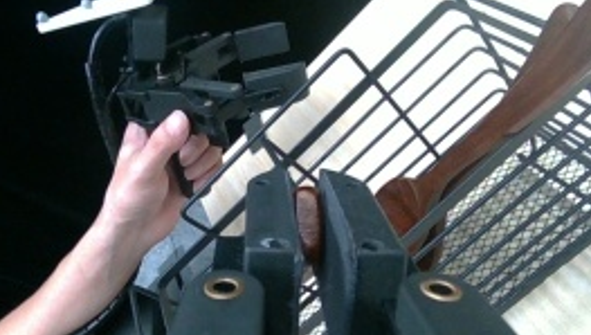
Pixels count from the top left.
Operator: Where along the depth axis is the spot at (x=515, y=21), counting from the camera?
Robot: About 36.1 cm.
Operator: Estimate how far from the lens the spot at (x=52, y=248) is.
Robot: About 117.6 cm.
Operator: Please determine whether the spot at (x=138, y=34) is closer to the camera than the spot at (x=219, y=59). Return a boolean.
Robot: True
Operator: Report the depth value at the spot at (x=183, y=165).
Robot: About 36.1 cm.
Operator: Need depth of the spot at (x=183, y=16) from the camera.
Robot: About 97.6 cm.
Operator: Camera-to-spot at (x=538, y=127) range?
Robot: About 17.4 cm.
